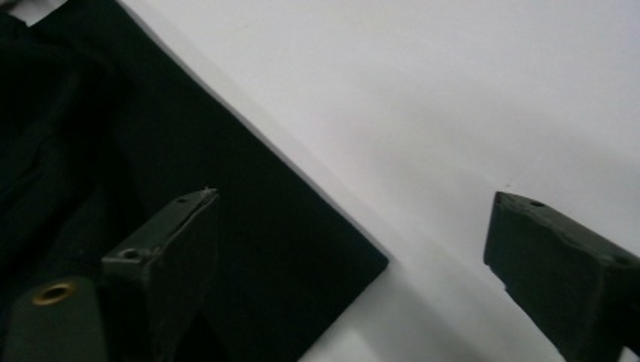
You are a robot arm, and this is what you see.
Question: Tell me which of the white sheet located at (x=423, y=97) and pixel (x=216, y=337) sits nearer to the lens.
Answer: pixel (x=216, y=337)

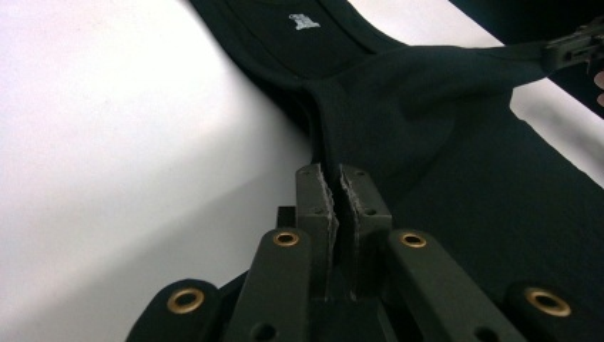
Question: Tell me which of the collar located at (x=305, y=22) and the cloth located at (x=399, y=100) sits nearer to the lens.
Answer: cloth

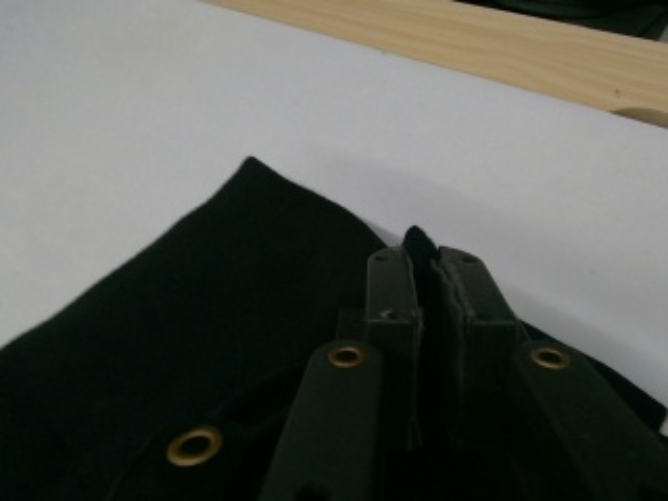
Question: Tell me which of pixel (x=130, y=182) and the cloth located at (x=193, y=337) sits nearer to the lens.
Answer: cloth located at (x=193, y=337)

